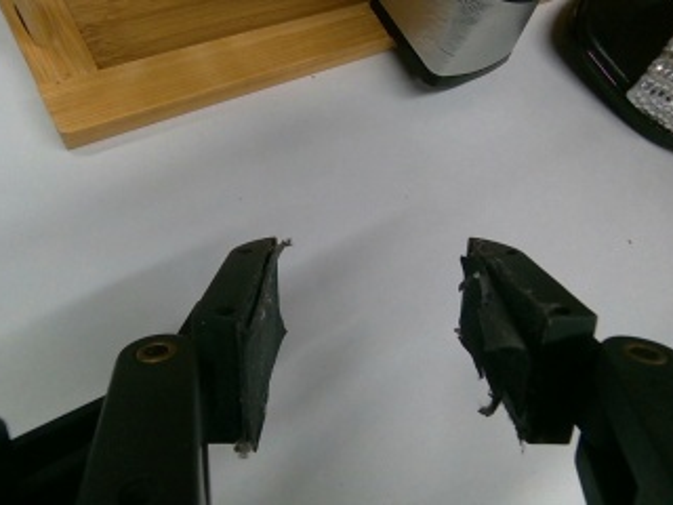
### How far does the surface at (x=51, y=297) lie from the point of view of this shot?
5.5 in.

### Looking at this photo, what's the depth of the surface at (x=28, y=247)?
5.6 in.

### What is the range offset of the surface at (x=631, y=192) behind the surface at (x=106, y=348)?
3.2 in.

